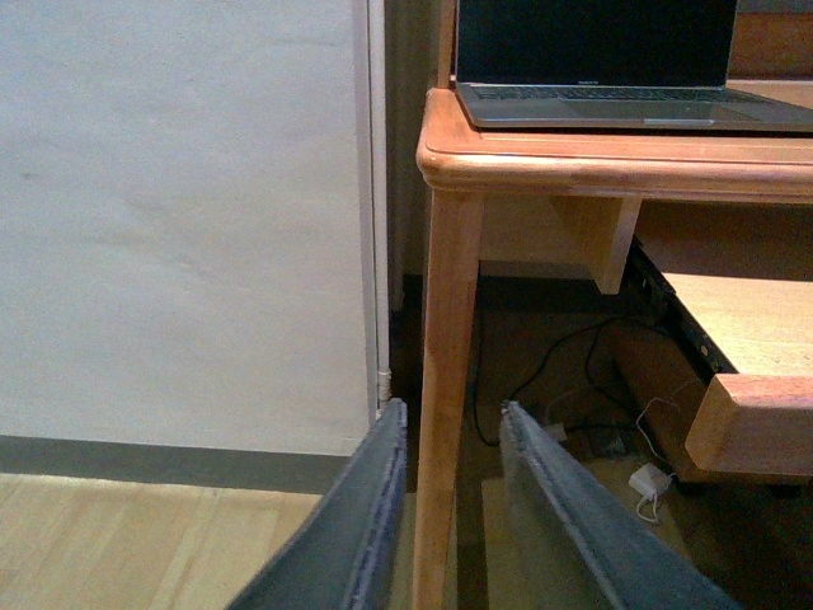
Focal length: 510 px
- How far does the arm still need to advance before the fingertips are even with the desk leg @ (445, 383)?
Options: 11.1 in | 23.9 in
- 11.1 in
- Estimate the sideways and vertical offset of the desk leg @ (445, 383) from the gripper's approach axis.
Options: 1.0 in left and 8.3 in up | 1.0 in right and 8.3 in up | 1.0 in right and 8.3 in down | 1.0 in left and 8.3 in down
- 1.0 in right and 8.3 in down
